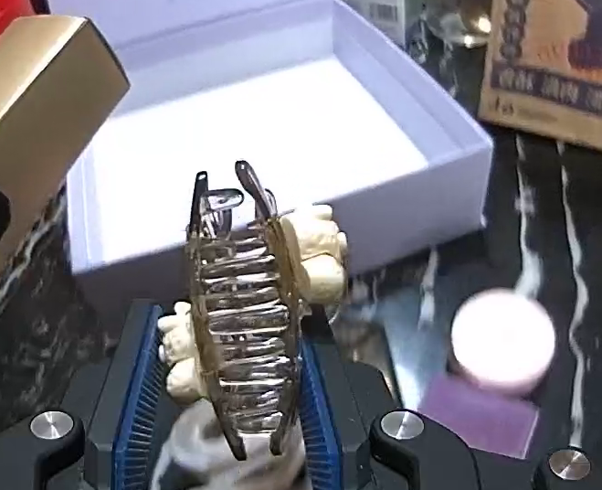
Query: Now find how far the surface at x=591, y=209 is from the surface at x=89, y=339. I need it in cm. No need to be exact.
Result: Estimated: 30 cm.
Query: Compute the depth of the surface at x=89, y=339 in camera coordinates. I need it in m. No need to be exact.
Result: About 0.29 m.
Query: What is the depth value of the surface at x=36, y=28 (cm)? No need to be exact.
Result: The depth is 17 cm.
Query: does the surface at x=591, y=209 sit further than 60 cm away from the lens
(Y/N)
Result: N.
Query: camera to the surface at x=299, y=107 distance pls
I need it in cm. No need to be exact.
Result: Estimated at 41 cm.
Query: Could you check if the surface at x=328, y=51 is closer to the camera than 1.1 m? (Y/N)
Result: Y.
